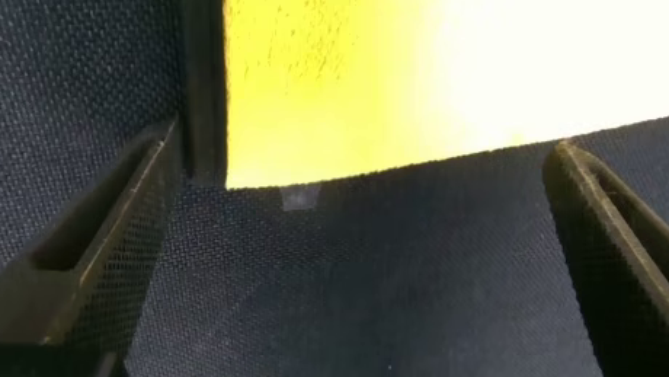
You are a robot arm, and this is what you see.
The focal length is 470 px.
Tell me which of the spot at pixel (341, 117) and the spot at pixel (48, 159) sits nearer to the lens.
spot at pixel (48, 159)

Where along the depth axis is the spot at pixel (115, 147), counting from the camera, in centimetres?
11.5

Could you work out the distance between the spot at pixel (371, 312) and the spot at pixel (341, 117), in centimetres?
7.6

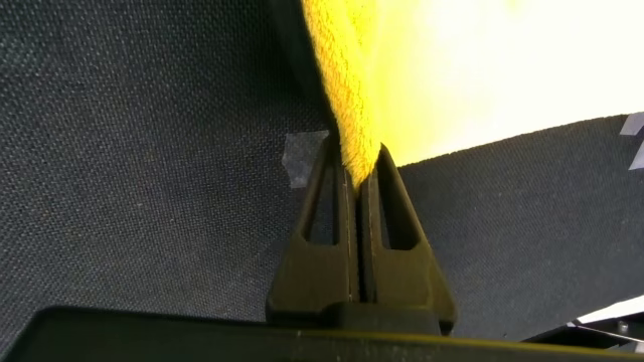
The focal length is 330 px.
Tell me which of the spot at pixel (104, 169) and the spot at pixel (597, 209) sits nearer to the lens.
spot at pixel (104, 169)

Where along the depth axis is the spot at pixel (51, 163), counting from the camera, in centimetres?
10.7

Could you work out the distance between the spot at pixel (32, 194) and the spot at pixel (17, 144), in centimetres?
1.8

